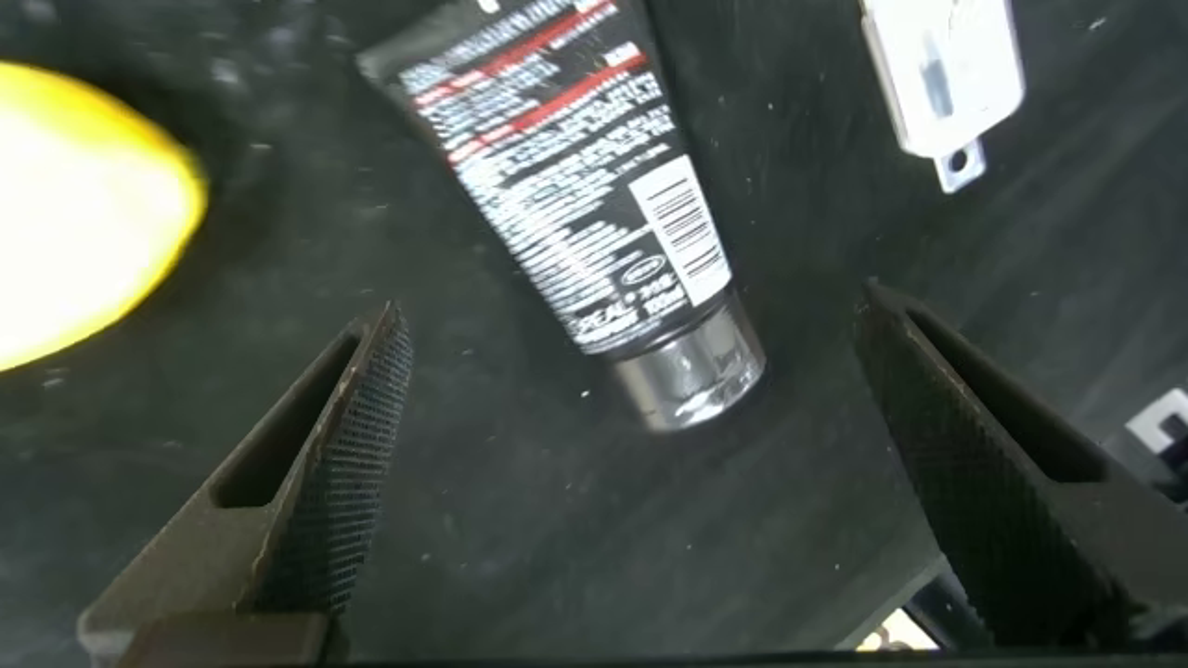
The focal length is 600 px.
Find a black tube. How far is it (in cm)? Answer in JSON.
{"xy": [574, 205], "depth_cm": 15.7}
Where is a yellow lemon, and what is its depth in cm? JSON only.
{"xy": [84, 234], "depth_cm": 12.0}
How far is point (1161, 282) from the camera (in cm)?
24.9
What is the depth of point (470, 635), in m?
0.25
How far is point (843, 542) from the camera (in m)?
0.27
